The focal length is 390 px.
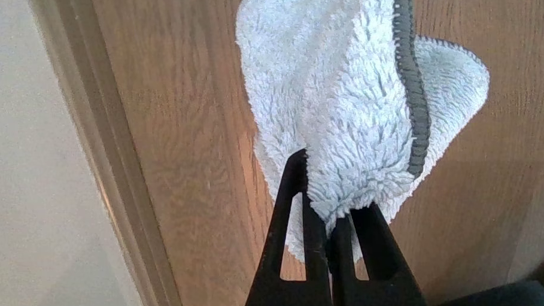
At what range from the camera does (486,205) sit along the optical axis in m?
0.484

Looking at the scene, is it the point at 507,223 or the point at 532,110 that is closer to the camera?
the point at 532,110

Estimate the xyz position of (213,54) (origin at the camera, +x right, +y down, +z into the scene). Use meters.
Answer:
(-0.063, -0.106, 0.437)

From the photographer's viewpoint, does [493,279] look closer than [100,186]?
No

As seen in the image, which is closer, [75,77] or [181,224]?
[75,77]

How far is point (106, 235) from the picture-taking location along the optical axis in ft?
1.520

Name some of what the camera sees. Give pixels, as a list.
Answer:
- cloth [346,97]

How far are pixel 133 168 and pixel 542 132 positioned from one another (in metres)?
0.484

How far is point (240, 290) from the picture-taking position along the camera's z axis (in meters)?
0.606

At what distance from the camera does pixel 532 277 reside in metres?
0.525

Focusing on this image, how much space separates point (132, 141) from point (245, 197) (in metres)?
0.159

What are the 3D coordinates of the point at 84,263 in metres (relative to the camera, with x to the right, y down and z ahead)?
(-0.204, 0.121, 0.426)

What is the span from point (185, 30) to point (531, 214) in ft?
1.553

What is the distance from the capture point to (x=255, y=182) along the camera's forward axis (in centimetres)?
51.0

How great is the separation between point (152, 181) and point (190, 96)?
13.6 cm

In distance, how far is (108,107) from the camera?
0.447 m

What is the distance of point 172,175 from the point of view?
20.32 inches

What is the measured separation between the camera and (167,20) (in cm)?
42.6
